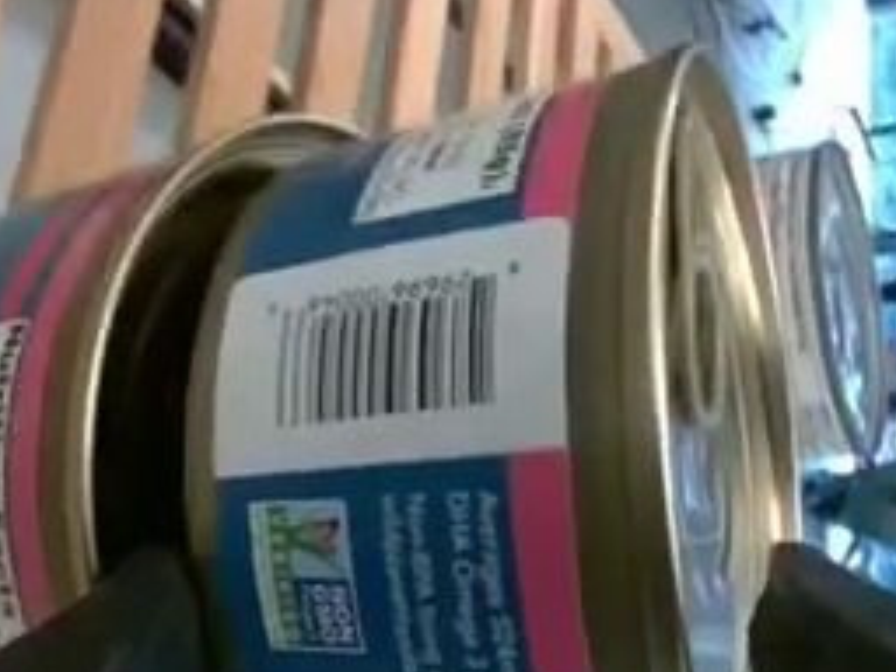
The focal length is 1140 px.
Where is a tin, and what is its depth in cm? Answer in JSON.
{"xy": [820, 225], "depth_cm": 28.6}
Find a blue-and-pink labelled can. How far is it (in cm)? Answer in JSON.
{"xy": [393, 491], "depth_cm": 9.6}
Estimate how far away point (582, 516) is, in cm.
8.9
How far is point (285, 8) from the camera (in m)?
0.217
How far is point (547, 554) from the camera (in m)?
0.091
